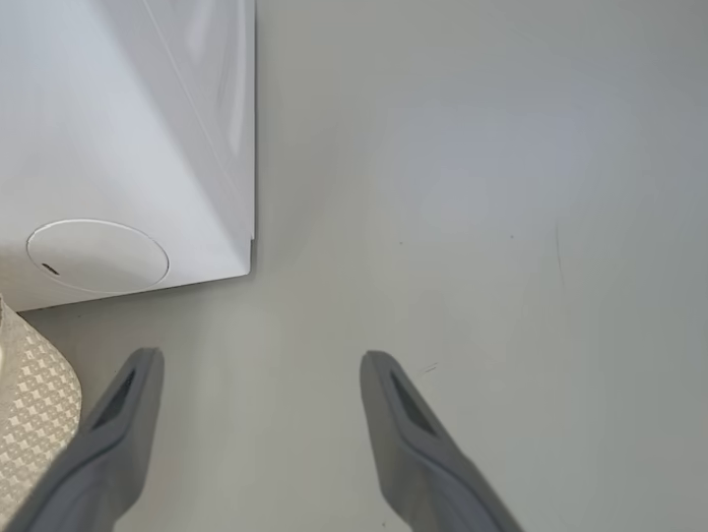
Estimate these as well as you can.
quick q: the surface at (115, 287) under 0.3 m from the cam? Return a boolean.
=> False
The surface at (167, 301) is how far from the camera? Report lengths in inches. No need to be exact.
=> 16
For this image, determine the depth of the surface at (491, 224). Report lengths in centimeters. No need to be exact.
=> 41
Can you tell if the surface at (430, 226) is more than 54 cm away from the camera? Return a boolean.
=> False
